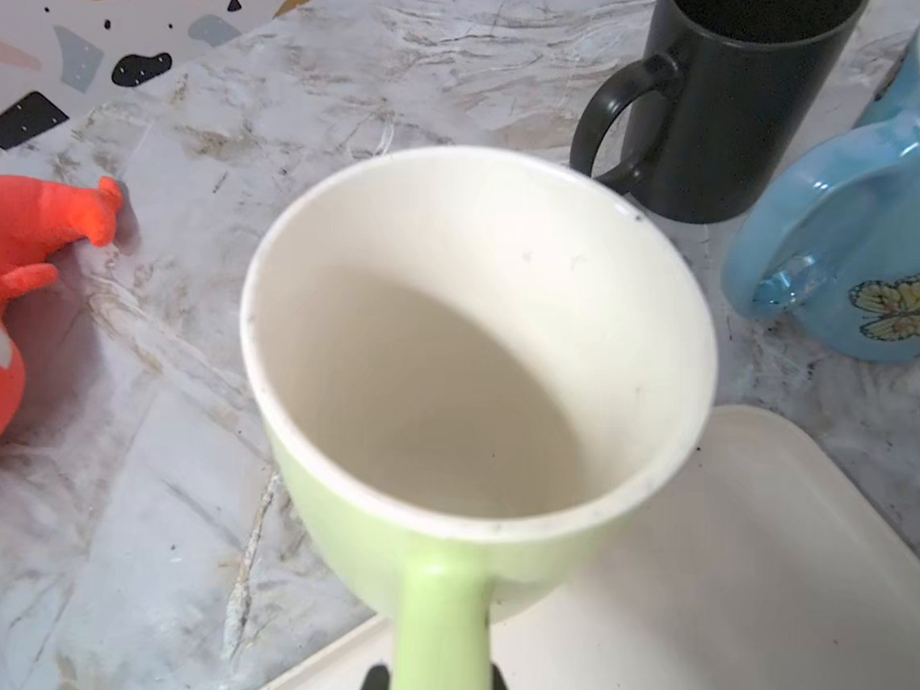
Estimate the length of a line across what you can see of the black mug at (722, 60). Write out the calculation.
Physical size ≈ 7.6 cm
Opposite edges: (652, 22), (808, 108)
Apparent size = √((808 − 652)² + (108 − 22)²) = 178 px
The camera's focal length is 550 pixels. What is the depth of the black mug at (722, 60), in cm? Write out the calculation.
Distance from the camera = focal length × physical size / apparent size = 550 × 7.6 / 178 = 23.5 cm
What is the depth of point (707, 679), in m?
0.209
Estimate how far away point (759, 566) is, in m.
0.223
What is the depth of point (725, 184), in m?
0.272
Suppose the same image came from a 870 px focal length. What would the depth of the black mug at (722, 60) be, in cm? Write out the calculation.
Distance from the camera = focal length × physical size / apparent size = 870 × 7.6 / 178 = 37.1 cm
